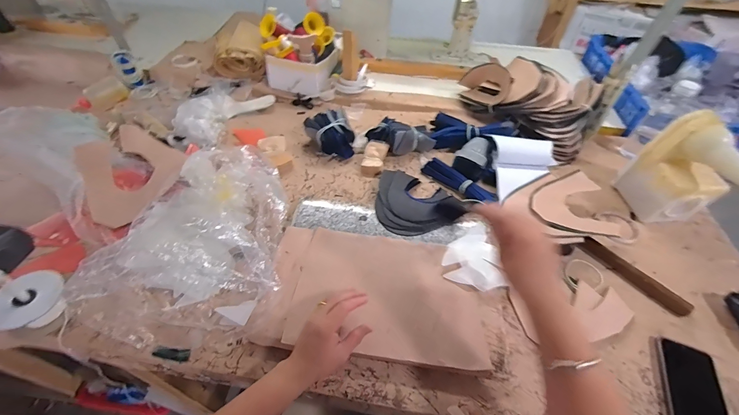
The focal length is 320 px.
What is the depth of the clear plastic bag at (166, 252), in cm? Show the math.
Opposite edges: (65, 282), (277, 281)
True size: about 36.8 cm
Apparent size = sqrt((277 - 65)^2 + (282 - 281)^2) = 212 px
Distance from the camera = focal length * true size / apparent size = 320 * 36.8 / 212 = 55.5 cm
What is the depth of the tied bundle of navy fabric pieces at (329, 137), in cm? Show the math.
Opposite edges: (306, 133), (354, 133)
True size: about 12.1 cm
Apparent size = 354 - 306 = 48 px
Distance from the camera = focal length * true size / apparent size = 320 * 12.1 / 48 = 80.7 cm
